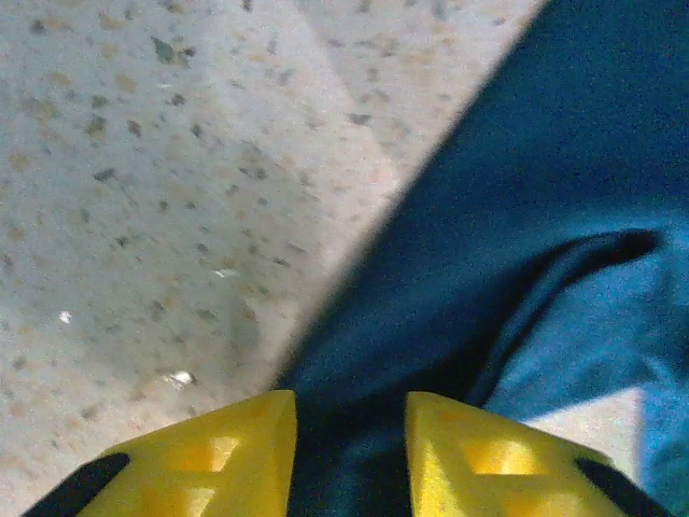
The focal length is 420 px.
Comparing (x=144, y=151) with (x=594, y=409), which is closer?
(x=144, y=151)

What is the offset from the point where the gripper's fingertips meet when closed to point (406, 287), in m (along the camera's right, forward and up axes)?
(0.014, 0.012, 0.027)

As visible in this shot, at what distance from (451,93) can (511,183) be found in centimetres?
2.9

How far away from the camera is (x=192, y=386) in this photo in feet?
0.313

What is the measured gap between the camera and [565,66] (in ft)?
0.323

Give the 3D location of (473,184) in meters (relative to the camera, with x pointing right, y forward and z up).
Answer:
(0.031, 0.100, 0.018)

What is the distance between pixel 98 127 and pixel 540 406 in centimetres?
16.8

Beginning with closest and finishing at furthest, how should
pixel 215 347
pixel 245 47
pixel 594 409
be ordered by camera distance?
pixel 245 47
pixel 215 347
pixel 594 409

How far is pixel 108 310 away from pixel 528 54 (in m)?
0.104

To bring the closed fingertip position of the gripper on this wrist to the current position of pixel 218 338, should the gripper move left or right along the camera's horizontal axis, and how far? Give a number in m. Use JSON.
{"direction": "left", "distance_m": 0.029}

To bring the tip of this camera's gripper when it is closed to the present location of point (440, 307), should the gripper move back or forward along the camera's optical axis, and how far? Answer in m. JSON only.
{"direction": "forward", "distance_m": 0.018}

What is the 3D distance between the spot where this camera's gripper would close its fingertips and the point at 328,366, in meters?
0.017

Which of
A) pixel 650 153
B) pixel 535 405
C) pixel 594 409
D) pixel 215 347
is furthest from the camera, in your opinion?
pixel 594 409

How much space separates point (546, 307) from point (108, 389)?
11.6cm

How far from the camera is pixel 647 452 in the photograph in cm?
27.1

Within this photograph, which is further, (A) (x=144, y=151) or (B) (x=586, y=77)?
(B) (x=586, y=77)

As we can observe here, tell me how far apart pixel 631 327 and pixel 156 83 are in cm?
17.3

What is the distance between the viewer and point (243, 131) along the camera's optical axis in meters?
0.075

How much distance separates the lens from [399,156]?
0.300ft

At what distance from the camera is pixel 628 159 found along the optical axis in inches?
4.53

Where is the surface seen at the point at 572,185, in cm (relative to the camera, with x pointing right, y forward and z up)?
(6.0, 11.0, 1.9)

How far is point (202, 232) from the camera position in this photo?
0.080 metres

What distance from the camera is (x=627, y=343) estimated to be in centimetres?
16.2

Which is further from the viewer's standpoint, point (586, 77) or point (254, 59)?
point (586, 77)

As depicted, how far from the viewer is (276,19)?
0.069 m

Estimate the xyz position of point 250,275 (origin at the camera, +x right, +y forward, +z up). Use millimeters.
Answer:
(-20, 89, -4)

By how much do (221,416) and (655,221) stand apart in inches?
5.06
